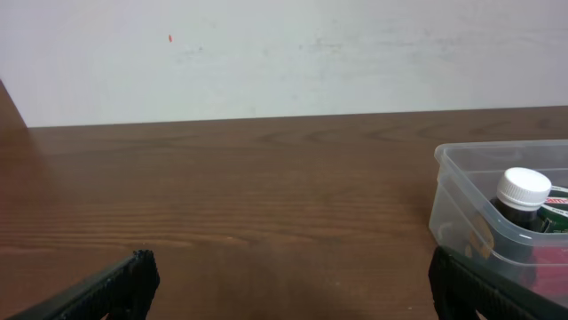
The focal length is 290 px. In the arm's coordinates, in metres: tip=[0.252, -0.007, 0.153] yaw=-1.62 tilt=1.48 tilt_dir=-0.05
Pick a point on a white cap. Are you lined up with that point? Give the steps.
White cap: pixel (524, 187)
Going straight down, the gripper lands: below the image
Error right in the image ≈ 0.172 m
Error up in the image ≈ 0.104 m
Image right, in the arm's axes = (cos(yaw), sin(yaw)) = (cos(-1.62), sin(-1.62)) = (-0.049, -0.999)
Image up, in the arm's axes = (-sin(yaw), cos(yaw)) = (0.999, -0.049)
Move = error right · image right + error up · image up = 0.172 · (-0.049, -0.999) + 0.104 · (0.999, -0.049) = (0.095, -0.177) m
Target = tip + move = (0.252, -0.007) + (0.095, -0.177) = (0.347, -0.184) m
Length of the move = √(0.095² + (-0.177)²) = 0.201 m
Lined up (within 0.02 m)? 0.201 ≥ 0.02, so no
